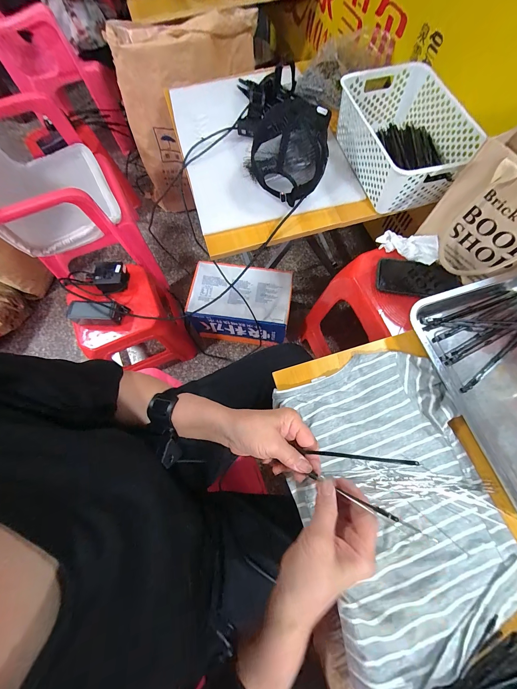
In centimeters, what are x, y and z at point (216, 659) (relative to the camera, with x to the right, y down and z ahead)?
(-4.0, 30.4, 25.5)

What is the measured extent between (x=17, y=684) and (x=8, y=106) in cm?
110.7

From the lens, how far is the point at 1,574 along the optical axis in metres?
0.152

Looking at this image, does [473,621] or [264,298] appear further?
[264,298]

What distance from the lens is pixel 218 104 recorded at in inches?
26.34

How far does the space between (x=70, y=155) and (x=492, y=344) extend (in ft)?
4.046

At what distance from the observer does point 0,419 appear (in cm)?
20.0

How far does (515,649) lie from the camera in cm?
30.4

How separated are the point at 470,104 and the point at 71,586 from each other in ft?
6.273

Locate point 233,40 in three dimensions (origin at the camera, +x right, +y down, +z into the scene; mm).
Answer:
(-78, -936, 814)

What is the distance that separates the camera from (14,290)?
1.022 meters

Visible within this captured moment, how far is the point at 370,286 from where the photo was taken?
57.4cm

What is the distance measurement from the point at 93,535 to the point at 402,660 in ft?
1.252

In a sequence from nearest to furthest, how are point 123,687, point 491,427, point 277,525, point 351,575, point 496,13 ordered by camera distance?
point 123,687 < point 351,575 < point 491,427 < point 277,525 < point 496,13

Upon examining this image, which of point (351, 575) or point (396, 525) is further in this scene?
point (396, 525)

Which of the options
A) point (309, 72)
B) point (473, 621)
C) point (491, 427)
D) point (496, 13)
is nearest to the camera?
point (473, 621)

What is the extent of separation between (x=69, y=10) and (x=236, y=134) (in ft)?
3.022

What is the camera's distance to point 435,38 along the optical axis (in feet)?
1.926

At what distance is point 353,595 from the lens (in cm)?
32.9

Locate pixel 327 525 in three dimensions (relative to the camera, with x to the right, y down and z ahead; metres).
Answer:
(0.067, 0.177, 0.258)

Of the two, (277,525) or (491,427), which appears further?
(277,525)

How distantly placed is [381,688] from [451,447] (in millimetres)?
289

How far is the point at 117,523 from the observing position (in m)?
0.227
